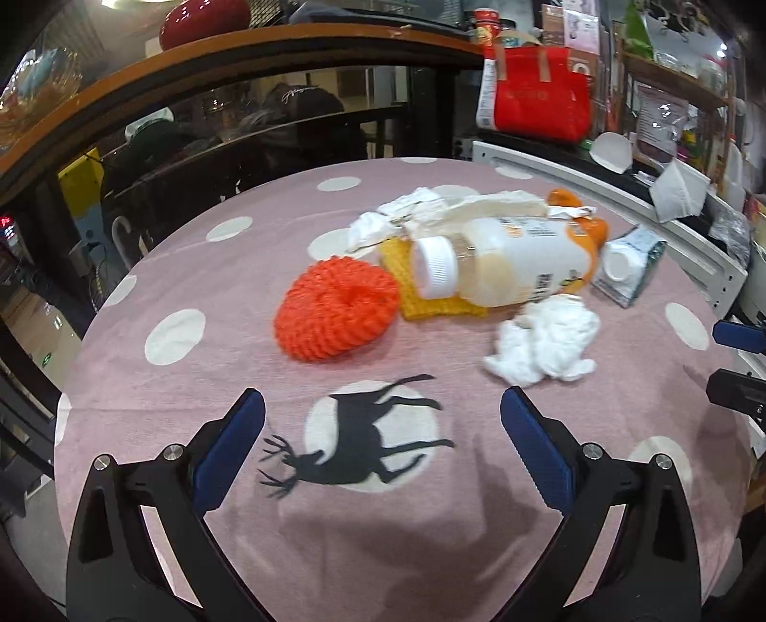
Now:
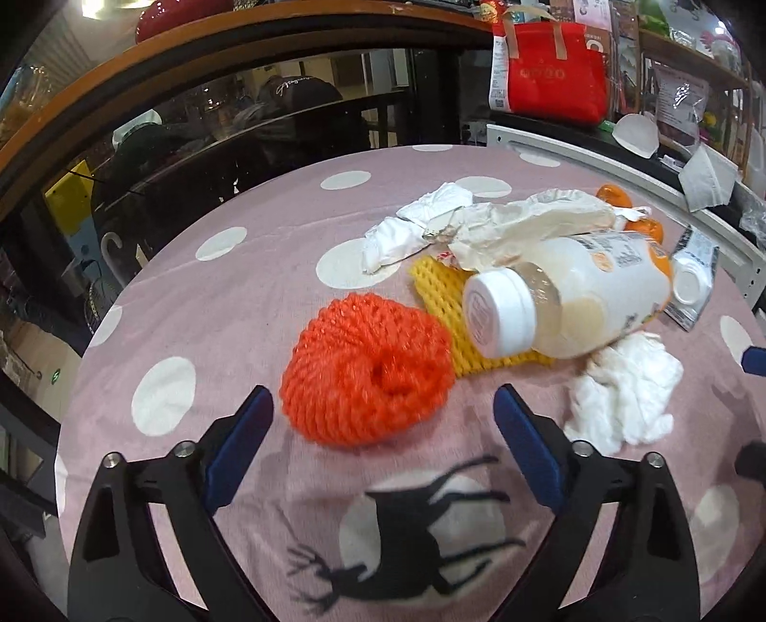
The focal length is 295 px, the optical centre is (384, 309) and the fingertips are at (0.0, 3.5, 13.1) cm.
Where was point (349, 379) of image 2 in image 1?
[323, 310]
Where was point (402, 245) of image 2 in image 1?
[377, 232]
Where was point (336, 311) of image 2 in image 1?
[320, 268]
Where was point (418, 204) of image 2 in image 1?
[394, 203]
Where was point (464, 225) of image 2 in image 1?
[419, 212]
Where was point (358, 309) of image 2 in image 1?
[335, 265]
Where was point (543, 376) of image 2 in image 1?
[477, 324]
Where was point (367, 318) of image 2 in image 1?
[341, 270]
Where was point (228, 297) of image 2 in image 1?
[234, 267]
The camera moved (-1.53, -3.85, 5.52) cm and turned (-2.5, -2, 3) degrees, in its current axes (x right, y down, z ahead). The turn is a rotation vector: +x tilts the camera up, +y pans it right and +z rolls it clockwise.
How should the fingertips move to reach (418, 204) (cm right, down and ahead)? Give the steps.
In image 1: (394, 203)
Lens distortion: too large to triangulate
Estimated depth ≈ 25.6 cm
Right of the camera ≈ 3.1 cm
Down from the camera ≈ -9.6 cm
From the fingertips = (right, down, depth) − fingertips = (3.1, -9.6, 25.6) − (0.0, 3.5, 13.1) = (3.1, -13.1, 12.5) cm
Between the fingers? no
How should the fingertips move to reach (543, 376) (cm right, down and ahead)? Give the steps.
In image 1: (477, 324)
Lens distortion: too large to triangulate
Estimated depth ≈ 14.5 cm
Right of the camera ≈ 8.9 cm
Down from the camera ≈ 3.7 cm
From the fingertips = (right, down, depth) − fingertips = (8.9, 3.7, 14.5) − (0.0, 3.5, 13.1) = (8.9, 0.2, 1.4) cm
Between the fingers? no
